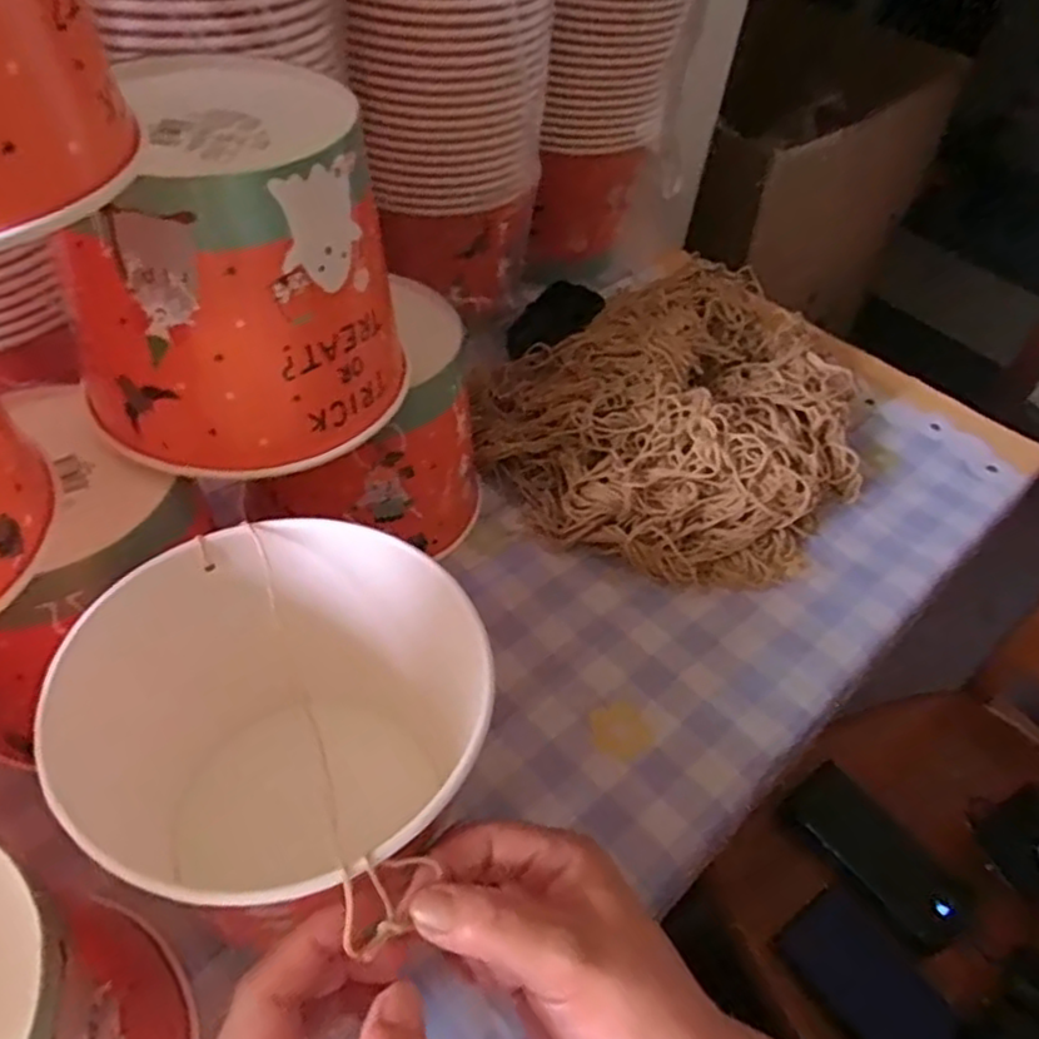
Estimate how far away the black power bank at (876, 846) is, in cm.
68.4
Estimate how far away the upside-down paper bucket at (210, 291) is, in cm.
36.8
